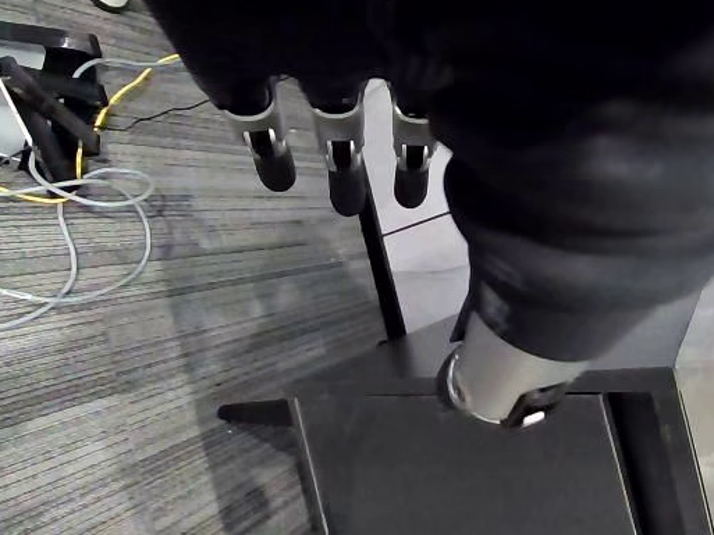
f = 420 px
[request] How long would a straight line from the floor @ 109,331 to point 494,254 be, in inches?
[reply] 24.8 in
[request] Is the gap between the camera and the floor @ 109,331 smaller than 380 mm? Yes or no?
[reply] No
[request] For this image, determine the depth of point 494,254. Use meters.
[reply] 0.063 m
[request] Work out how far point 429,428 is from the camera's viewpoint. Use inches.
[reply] 14.0 in
